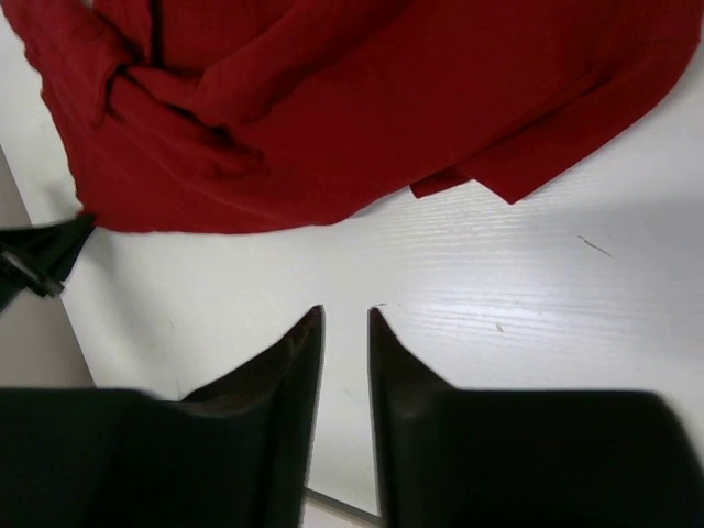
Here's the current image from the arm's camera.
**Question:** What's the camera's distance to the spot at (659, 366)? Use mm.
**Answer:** 213 mm

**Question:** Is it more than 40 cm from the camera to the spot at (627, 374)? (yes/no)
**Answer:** no

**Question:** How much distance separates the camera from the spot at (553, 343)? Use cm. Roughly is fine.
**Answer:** 24 cm

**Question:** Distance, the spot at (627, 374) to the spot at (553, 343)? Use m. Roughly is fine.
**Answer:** 0.04 m

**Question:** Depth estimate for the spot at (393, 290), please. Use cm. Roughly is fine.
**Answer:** 29 cm

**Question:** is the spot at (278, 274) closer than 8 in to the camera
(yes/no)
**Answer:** no

